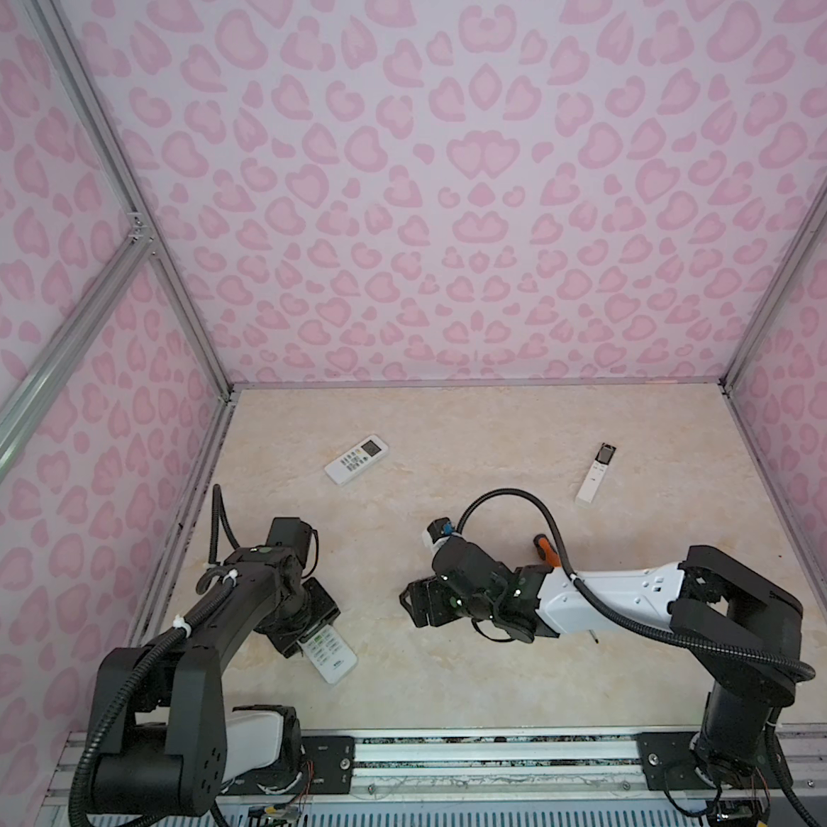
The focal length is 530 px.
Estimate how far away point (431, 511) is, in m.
1.017
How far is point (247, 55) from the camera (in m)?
0.776
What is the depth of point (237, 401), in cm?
121.3
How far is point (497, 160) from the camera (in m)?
0.899
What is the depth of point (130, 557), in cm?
92.9
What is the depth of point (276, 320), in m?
1.121
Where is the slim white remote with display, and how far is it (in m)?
(598, 467), 1.060 m
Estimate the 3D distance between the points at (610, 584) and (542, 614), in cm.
9.7
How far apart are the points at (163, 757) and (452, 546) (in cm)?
37.5
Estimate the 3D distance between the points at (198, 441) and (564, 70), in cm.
99.3
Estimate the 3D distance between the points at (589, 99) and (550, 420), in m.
0.597
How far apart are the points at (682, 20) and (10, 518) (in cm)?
113.6
